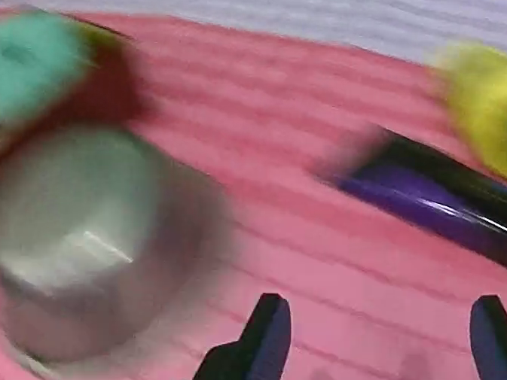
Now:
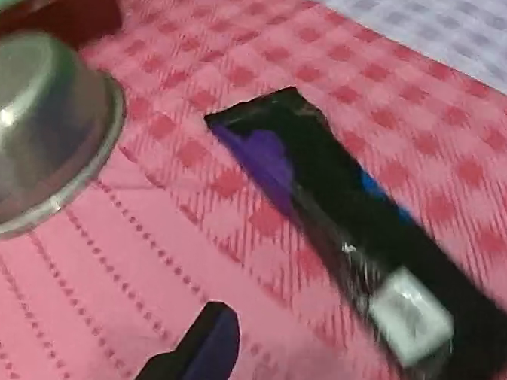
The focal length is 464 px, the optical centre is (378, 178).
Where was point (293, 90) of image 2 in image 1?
[386, 129]
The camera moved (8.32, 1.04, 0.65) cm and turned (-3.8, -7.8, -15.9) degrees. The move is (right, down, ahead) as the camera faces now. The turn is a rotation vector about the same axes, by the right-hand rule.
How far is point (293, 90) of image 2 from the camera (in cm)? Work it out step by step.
In image 1: (386, 129)
Lens distortion: small
Without the rotation = (386, 129) rotated by (3.8, 7.8, 15.9) degrees = (467, 110)
Shift in x = 467 − 293 = 174 px
Pixels from centre = 467 − 378 = 89 px
Depth = (focal length × move right − pixels from centre × move ahead) ÷ shift = (464 × 8.32 − 89 × 0.65) ÷ 174 = (3860.48 − 57.85) ÷ 174 = 3802.63 ÷ 174 = 21.9 cm
